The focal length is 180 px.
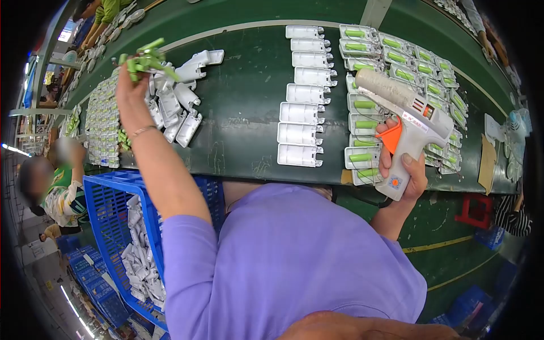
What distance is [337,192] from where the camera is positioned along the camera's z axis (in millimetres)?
490

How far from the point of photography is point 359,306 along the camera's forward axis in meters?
0.13

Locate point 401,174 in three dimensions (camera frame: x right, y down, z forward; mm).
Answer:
(191, -1, 205)

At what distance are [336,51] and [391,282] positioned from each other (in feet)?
1.50

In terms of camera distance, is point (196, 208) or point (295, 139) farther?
point (295, 139)

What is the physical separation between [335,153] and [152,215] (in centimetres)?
40.1

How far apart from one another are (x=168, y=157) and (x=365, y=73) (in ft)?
1.07

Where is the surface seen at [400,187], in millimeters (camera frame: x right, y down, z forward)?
(195, 18, 209)

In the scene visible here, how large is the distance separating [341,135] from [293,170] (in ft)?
0.43

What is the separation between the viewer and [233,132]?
0.39m

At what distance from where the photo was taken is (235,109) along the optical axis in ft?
1.25

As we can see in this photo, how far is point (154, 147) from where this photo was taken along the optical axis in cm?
22.7

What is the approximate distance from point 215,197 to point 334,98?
542mm

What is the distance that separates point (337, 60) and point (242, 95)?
0.24 metres

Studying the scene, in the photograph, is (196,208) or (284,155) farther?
(284,155)

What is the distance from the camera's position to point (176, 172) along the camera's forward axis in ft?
0.80

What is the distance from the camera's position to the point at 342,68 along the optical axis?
1.042 feet

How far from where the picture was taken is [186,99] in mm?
375

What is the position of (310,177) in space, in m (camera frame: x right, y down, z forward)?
(0.085, 0.003, 0.373)

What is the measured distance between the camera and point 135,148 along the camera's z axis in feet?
0.72
